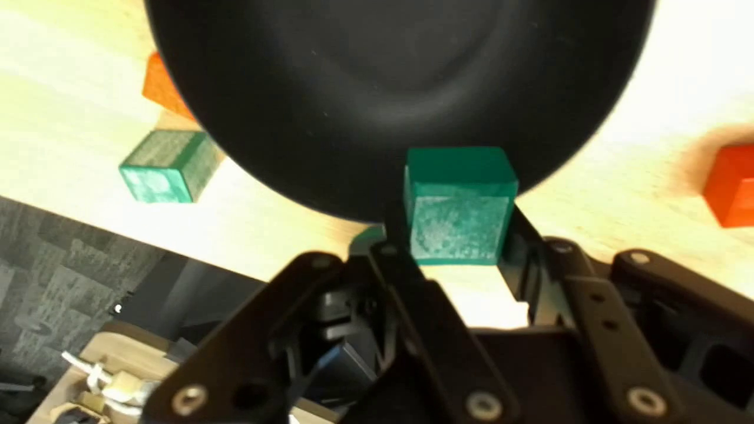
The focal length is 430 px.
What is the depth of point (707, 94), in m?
0.214
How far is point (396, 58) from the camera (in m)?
0.214
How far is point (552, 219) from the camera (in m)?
0.283
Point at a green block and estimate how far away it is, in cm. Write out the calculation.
Pixel: (459, 205)
Endpoints: (461, 147), (461, 264)
Apparent span = 264 − 147 = 117 px
Physical span ≈ 3.9 cm
Depth = focal length × physical span / apparent span = 430 × 3.9 / 117 = 14.3 cm
